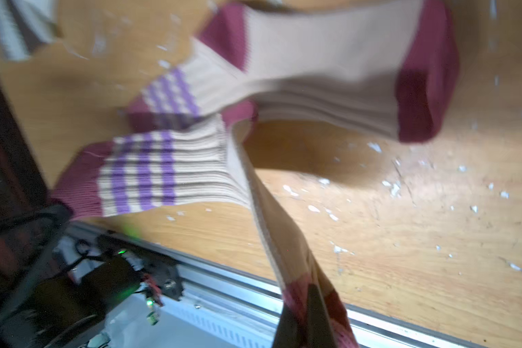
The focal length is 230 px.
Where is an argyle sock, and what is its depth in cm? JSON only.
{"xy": [358, 68], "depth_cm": 14.8}
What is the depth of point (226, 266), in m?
0.287
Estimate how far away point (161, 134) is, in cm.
21.5
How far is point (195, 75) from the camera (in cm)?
20.0
